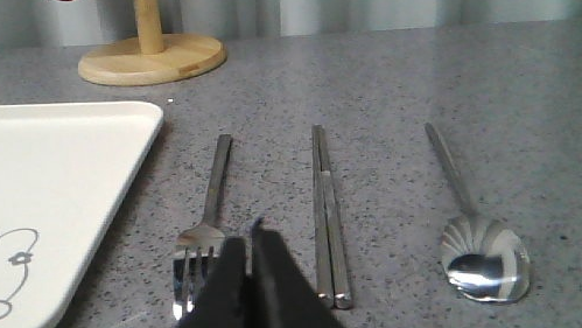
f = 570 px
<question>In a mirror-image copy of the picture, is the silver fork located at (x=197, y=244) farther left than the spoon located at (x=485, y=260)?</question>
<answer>no</answer>
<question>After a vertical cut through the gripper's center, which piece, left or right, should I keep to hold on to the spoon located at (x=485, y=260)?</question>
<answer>right</answer>
